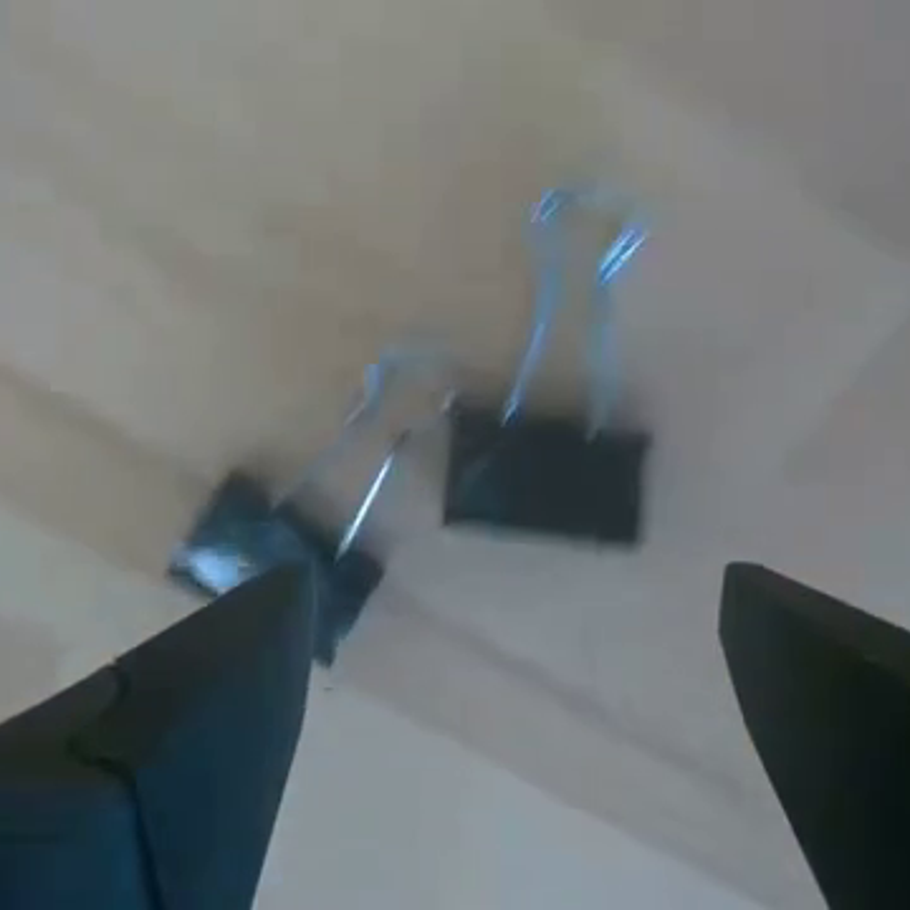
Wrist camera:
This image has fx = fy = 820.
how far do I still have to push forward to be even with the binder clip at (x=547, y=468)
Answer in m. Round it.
0.03
